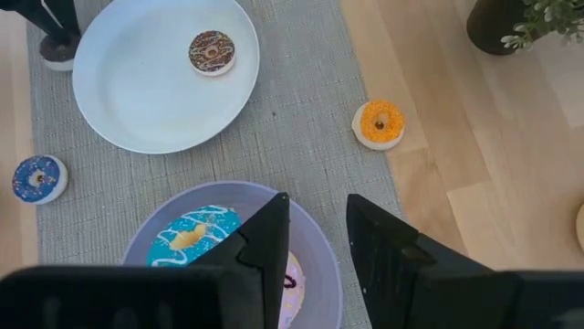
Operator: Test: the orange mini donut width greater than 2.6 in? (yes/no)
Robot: no
